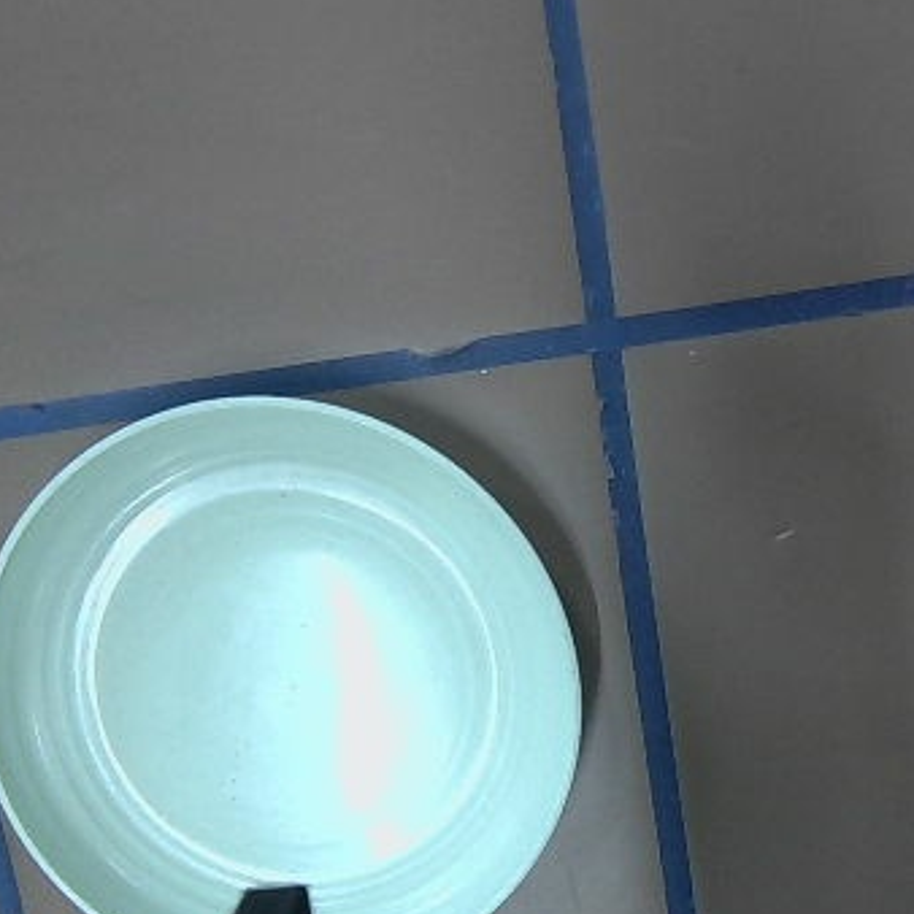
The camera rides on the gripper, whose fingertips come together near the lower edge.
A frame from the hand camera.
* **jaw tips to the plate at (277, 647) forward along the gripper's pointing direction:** 10.5 in
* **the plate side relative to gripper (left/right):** left
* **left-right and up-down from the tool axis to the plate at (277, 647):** 5.0 in to the left, 1.3 in down
